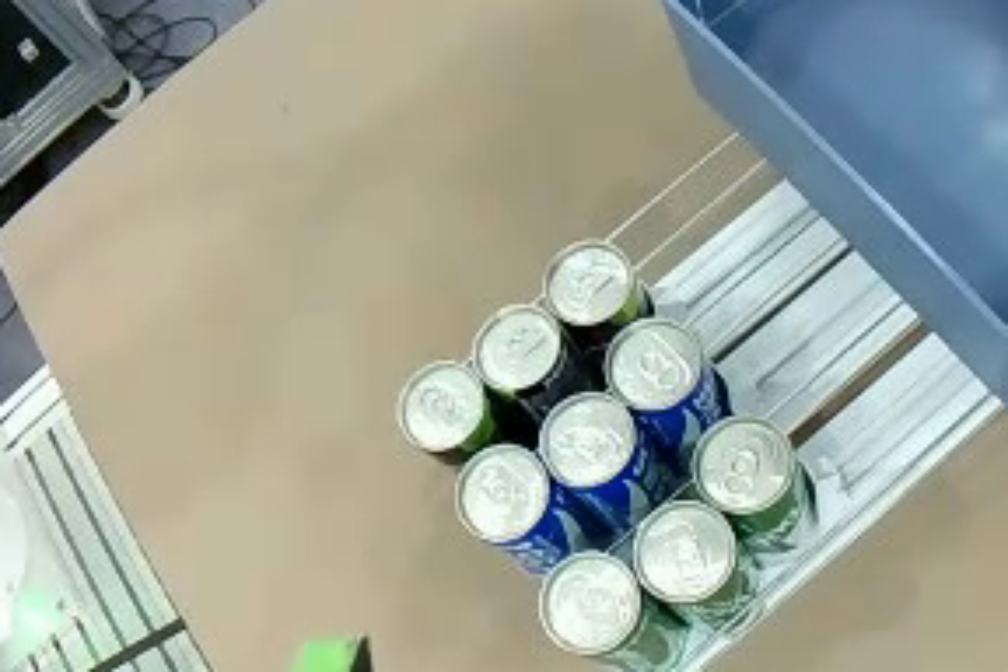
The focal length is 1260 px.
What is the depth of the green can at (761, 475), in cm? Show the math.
True size: about 4.7 cm
Edges: (722, 512), (791, 448)
Size in pixels = sqrt((791 - 722)^2 + (512 - 448)^2) = 94 px
Distance from the camera = focal length * true size / size in pixels = 1260 * 4.7 / 94 = 63.0 cm
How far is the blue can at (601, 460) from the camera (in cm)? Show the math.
True size: about 4.7 cm
Edges: (566, 488), (638, 432)
Size in pixels = sqrt((638 - 566)^2 + (488 - 432)^2) = 91 px
Distance from the camera = focal length * true size / size in pixels = 1260 * 4.7 / 91 = 65.1 cm
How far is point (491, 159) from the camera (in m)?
0.89
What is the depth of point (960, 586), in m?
0.72
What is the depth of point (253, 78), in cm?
96.2
